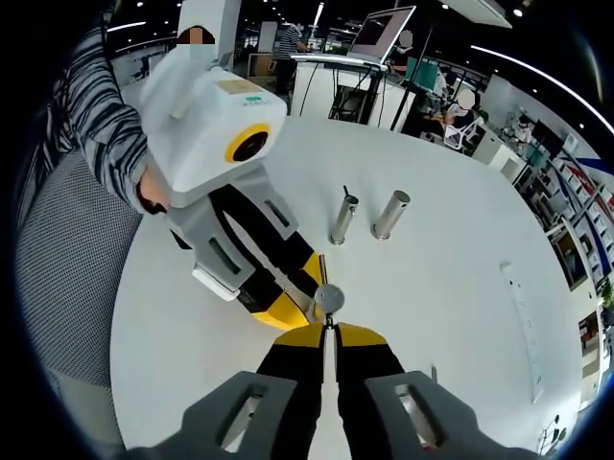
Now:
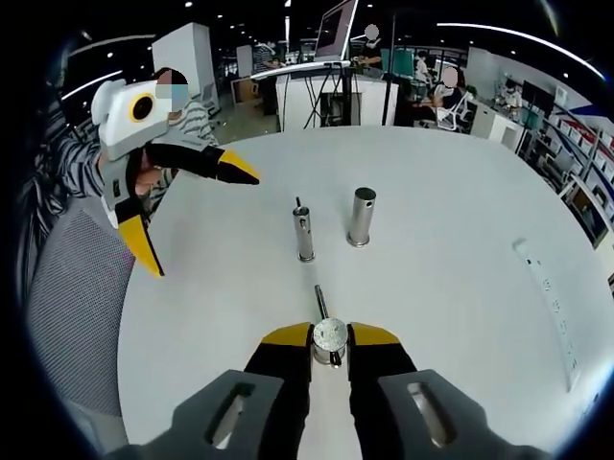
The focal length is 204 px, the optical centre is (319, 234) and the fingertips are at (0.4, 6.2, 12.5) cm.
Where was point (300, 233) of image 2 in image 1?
[344, 218]
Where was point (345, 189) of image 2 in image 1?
[369, 185]
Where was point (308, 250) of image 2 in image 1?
[341, 234]
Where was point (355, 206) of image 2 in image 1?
[389, 204]
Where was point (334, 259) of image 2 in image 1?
[357, 246]
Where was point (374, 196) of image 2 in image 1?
[408, 200]
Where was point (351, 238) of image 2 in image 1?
[375, 230]
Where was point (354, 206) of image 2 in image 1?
[388, 204]
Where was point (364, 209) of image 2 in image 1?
[397, 209]
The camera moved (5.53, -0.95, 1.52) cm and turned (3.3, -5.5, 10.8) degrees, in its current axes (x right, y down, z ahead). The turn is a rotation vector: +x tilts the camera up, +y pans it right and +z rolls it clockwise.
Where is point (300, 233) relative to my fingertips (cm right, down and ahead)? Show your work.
Match in image 1: (344, 218)
Lens distortion: small
Corrected for the turn = (344, 218) rotated by (-3.3, 5.5, -10.8) degrees = (362, 223)
Shift in x = 362 - 300 = 62 px
Pixels from centre = 362 - 319 = 43 px
Depth = (focal length × move right - pixels from centre × move ahead) / shift = (204 × 5.53 - 43 × 1.52) / 62 = (1128.12 - 65.36) / 62 = 1062.76 / 62 = 17.1 cm
Right of the camera = (x - centre x) × depth / focal length = (300 - 319) × 17.1 / 204 = -1.6 cm
Down from the camera = (y - centre y) × depth / focal length = (233 - 234) × 17.1 / 204 = -0.1 cm
Offset = (right, down, depth) - fingertips = (-1.6, -0.1, 17.1) - (0.4, 6.2, 12.5) = (-2.0, -6.3, 4.6) cm
Between the fingers? no
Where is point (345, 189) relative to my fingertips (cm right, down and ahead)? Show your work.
Match in image 1: (369, 185)
Lens distortion: small
Corrected for the turn = (369, 185) rotated by (-3.3, 5.5, -10.8) degrees = (380, 186)
Shift in x = 380 - 345 = 35 px
Pixels from centre = 380 - 319 = 61 px
Depth = (focal length × move right - pixels from centre × move ahead) / shift = (204 × 5.53 - 61 × 1.52) / 35 = (1128.12 - 92.72) / 35 = 1035.4 / 35 = 29.6 cm
Right of the camera ≈ 4.0 cm
Down from the camera ≈ -6.8 cm
Offset = (right, down, depth) - fingertips = (4.0, -6.8, 29.6) - (0.4, 6.2, 12.5) = (3.6, -13.0, 17.1) cm
Between the fingers? no
